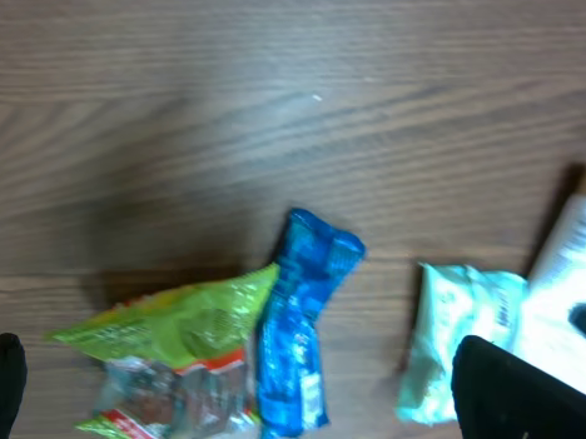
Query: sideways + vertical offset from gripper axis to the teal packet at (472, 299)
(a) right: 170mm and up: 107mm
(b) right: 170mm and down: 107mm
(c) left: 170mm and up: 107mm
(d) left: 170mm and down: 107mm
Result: (b) right: 170mm and down: 107mm
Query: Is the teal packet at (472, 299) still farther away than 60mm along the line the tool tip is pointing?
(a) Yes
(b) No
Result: (a) Yes
